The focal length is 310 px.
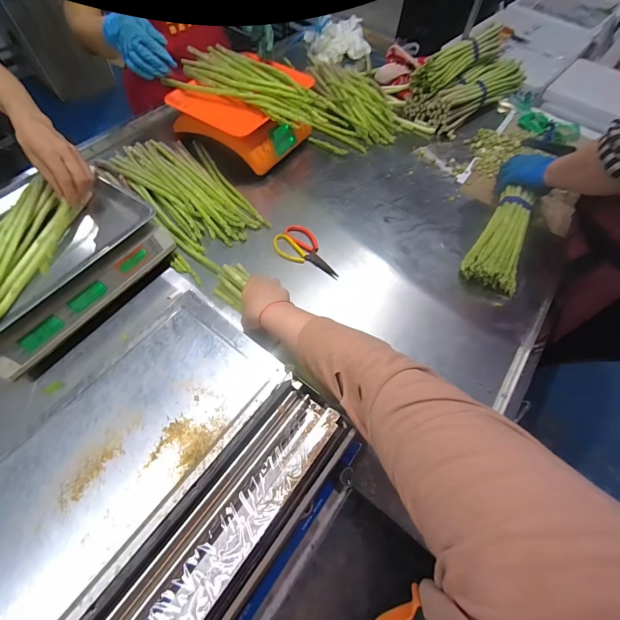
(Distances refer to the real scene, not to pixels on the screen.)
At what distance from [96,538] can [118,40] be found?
0.85 meters

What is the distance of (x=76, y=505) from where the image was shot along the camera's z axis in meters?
0.29

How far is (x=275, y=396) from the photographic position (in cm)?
34.2

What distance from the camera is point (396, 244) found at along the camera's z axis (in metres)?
0.69

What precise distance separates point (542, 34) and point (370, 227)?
1.54 meters

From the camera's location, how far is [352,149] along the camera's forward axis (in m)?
0.81

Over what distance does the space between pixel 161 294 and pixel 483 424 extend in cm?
55.5

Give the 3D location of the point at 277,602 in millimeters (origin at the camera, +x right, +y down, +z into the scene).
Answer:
(-32, 294, 315)

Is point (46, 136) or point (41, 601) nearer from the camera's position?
point (41, 601)

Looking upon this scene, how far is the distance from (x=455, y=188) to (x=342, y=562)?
79.4 cm

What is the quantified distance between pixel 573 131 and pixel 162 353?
116.0 centimetres

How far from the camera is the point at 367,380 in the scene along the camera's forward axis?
12.13 inches

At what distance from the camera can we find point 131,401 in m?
0.34

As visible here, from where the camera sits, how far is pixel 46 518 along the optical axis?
28.3cm

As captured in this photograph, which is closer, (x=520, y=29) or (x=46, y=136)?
(x=46, y=136)

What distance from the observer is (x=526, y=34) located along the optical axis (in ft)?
4.61

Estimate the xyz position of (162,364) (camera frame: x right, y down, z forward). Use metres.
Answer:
(-0.169, 0.063, 0.359)

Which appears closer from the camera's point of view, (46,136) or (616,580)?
(616,580)

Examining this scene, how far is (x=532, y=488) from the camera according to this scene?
160 millimetres

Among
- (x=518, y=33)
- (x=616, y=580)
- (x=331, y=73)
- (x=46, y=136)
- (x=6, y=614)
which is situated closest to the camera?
(x=616, y=580)

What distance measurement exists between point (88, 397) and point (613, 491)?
1.67 m

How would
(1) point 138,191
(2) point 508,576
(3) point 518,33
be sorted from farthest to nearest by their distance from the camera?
1. (3) point 518,33
2. (1) point 138,191
3. (2) point 508,576

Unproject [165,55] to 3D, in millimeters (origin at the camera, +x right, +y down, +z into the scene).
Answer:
(-290, -510, 630)
